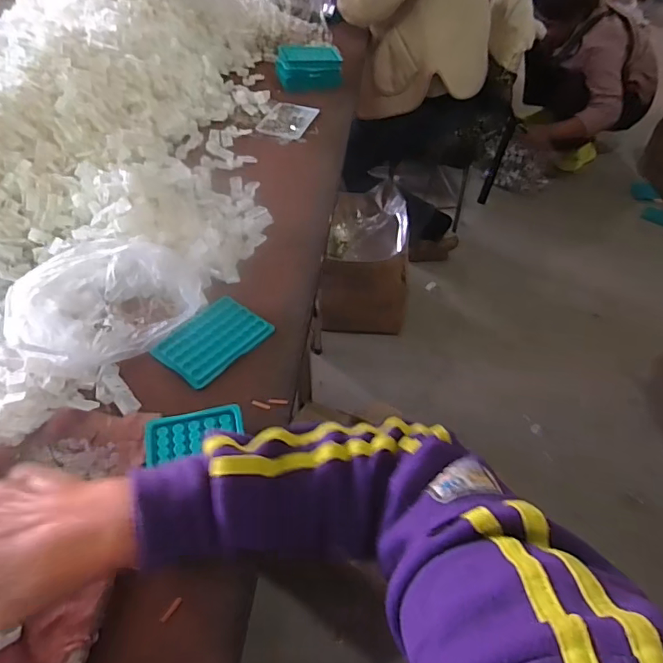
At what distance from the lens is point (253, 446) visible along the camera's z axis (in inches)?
12.55

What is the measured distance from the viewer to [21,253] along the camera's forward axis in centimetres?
71.6

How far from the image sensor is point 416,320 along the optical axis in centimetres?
166.2

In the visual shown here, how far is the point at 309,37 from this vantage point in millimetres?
1290

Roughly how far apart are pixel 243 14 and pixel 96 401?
44.77 inches

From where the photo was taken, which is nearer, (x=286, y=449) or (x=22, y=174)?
(x=286, y=449)

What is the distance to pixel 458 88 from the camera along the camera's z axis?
1.44 m

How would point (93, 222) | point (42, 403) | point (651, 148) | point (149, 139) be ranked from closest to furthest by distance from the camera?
point (42, 403)
point (93, 222)
point (149, 139)
point (651, 148)

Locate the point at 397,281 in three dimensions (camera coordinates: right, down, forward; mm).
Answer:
(183, -138, 1413)

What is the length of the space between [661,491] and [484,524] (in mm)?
1423

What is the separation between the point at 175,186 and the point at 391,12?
891mm

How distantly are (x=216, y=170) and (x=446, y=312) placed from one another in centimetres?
105.4

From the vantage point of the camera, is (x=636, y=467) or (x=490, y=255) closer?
(x=636, y=467)

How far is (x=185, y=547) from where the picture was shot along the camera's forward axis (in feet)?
0.92

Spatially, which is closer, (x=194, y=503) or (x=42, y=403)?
(x=194, y=503)

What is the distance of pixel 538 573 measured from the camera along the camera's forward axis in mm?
212

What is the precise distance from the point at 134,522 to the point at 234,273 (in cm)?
47.7

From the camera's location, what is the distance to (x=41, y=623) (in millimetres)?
408

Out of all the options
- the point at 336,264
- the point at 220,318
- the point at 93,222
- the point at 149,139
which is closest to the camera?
the point at 220,318

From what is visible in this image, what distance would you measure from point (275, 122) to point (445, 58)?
2.169 feet

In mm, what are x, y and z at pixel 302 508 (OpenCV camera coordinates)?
(-17, 107, 306)

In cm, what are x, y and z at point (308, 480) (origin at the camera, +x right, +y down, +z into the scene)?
(-1.4, 9.1, 31.0)

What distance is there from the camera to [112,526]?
0.909 ft
